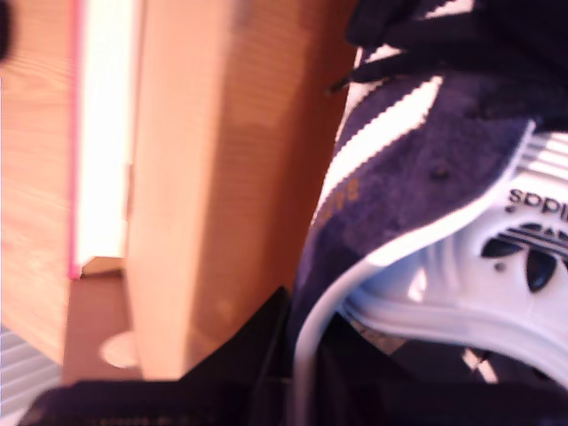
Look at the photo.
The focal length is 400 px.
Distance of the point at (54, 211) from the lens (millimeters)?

392 millimeters.

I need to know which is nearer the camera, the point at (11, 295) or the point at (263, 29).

The point at (263, 29).

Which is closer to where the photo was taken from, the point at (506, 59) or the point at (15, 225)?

The point at (506, 59).

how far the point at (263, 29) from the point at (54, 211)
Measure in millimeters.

334 millimeters.

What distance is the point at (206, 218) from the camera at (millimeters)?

165 millimeters.

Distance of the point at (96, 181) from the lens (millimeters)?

329 millimeters.

